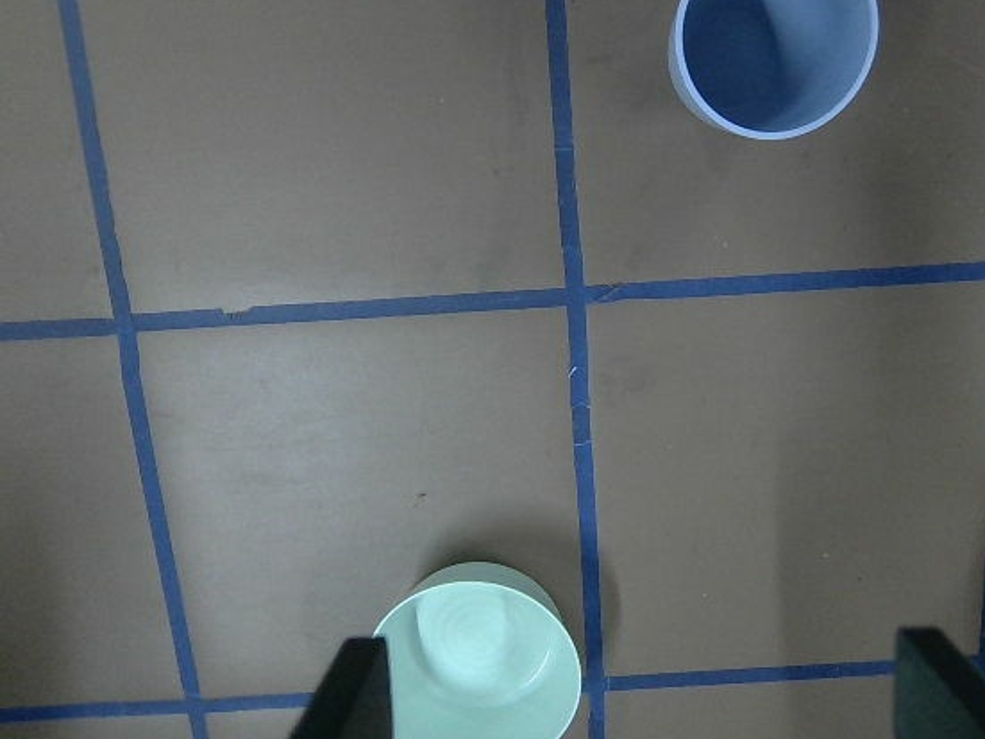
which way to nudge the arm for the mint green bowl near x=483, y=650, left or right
left
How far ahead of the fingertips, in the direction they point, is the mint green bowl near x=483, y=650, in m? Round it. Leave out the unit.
0.32
